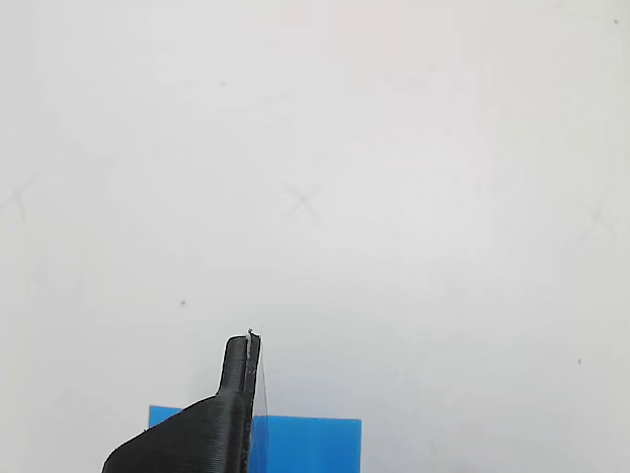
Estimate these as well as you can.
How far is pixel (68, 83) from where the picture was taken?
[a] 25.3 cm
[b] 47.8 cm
a

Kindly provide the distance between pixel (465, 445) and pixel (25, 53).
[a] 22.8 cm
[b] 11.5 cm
a

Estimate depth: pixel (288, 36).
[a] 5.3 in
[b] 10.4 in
b

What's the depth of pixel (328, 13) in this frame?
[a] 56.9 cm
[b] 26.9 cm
b

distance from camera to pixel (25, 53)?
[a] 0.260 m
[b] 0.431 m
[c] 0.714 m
a

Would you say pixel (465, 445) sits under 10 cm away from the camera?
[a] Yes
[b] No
b

